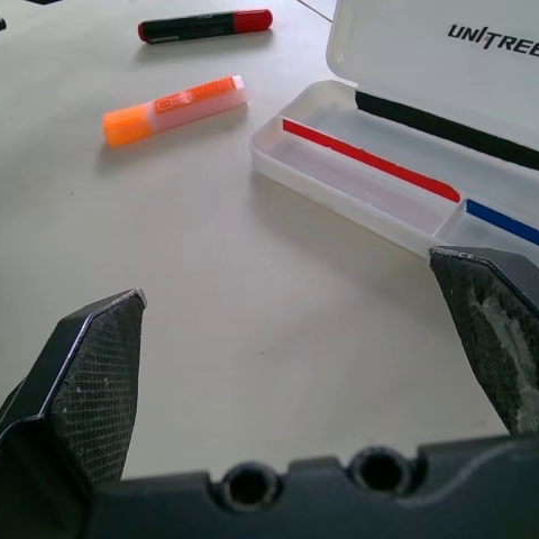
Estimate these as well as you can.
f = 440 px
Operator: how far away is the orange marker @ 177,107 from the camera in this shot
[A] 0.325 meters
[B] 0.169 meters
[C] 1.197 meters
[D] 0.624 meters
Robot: A
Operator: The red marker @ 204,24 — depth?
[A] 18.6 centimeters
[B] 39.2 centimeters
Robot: B
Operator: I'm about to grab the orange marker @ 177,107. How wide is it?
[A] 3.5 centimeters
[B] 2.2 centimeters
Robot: B
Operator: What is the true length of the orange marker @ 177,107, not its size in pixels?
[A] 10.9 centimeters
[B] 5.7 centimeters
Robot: A
